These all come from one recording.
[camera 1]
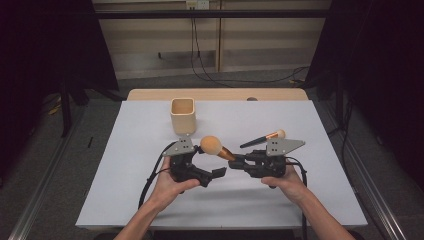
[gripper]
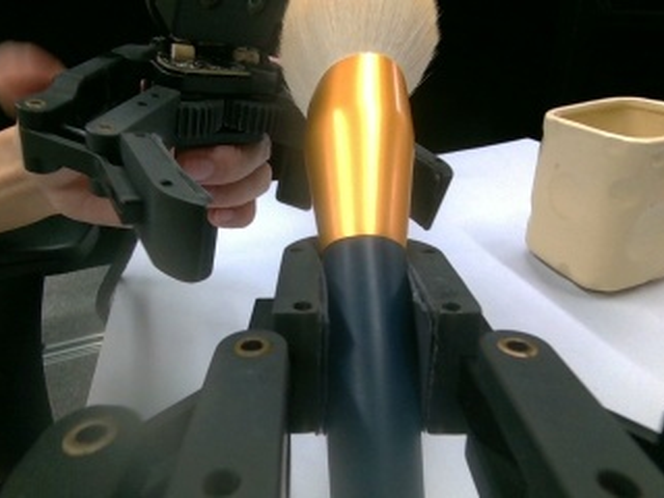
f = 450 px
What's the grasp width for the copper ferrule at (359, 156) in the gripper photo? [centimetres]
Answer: 2.3 cm
